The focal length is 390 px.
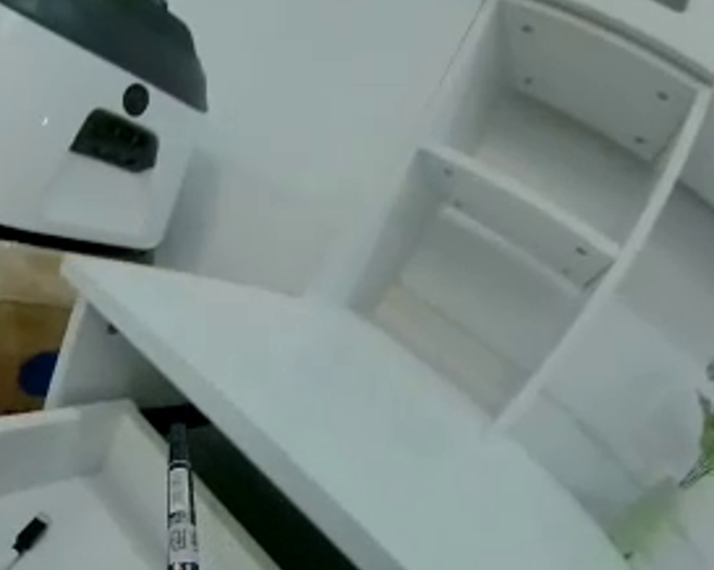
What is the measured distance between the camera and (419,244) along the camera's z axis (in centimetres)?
78.2

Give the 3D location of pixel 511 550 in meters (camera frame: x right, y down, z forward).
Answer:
(0.114, 0.158, 0.231)

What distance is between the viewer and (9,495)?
0.197 m

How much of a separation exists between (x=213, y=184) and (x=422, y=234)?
54.4cm

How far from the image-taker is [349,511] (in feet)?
0.489

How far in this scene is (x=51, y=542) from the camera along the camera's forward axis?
0.189 meters

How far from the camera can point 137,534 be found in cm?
25.4

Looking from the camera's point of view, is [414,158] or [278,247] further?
[278,247]

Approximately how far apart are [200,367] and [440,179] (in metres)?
0.525

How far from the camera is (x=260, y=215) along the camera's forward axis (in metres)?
0.945

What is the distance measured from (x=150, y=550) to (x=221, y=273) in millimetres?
770

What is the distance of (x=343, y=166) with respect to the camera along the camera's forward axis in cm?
89.8

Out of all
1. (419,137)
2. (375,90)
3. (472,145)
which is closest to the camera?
(419,137)

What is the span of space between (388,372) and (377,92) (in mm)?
672

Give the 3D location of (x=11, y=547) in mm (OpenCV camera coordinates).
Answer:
(-236, 178, 162)

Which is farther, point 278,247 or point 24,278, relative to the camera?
point 278,247

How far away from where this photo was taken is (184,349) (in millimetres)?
198

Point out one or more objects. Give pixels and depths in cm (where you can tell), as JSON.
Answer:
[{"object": "pen", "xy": [181, 534]}, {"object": "tabletop", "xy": [398, 466], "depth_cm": 23.0}]
